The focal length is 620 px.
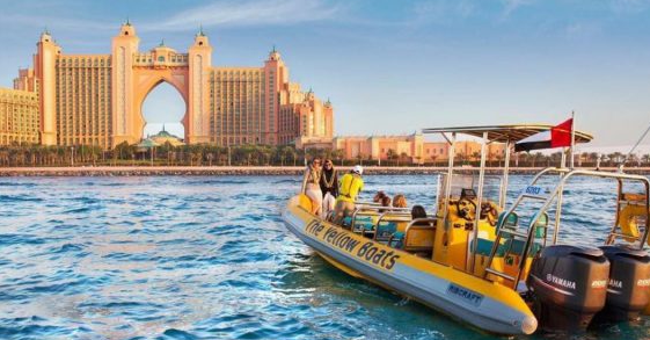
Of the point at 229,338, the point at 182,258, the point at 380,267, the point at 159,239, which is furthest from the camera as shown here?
the point at 159,239

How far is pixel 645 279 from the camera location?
7.22 m

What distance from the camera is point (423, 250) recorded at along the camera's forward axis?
9.97 meters

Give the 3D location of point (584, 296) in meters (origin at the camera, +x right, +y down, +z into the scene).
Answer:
(2.90, 1.41, 6.93)

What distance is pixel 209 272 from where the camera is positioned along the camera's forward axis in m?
12.6

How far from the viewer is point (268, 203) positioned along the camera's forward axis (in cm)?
3521

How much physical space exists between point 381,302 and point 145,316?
11.7 feet

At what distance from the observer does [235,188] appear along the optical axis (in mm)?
55432

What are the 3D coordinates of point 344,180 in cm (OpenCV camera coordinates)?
(39, 20, 1218)

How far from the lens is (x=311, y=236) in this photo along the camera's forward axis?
1235cm

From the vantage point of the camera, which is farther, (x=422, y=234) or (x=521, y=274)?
(x=422, y=234)

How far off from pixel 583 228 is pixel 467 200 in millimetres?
13162

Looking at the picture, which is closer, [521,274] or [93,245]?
[521,274]

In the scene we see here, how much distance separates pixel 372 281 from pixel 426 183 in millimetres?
58453

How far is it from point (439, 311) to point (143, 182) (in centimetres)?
6434

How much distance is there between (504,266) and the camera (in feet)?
27.8

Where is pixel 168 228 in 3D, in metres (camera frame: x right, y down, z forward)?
(-5.33, 1.98, 21.32)

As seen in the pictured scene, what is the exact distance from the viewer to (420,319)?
8.72 meters

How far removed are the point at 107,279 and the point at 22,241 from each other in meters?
7.07

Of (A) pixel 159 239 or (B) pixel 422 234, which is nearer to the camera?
(B) pixel 422 234

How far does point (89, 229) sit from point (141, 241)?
448 cm

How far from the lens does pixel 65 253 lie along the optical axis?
50.1ft

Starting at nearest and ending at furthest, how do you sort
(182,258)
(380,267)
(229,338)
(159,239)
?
(229,338), (380,267), (182,258), (159,239)
